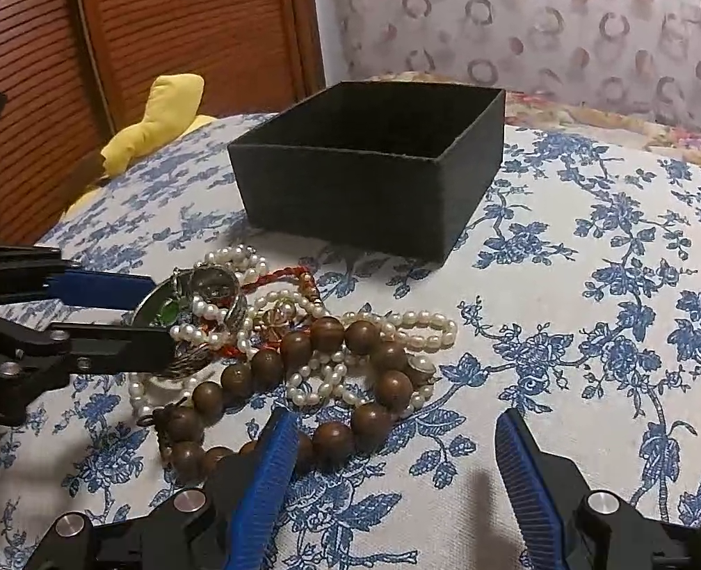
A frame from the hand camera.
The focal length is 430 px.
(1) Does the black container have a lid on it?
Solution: No, its top is open.
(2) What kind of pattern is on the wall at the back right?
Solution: Rings or circles
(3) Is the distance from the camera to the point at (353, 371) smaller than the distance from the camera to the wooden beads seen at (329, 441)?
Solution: no
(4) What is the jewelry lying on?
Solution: It is lying on a white cloth with a blue floral print.
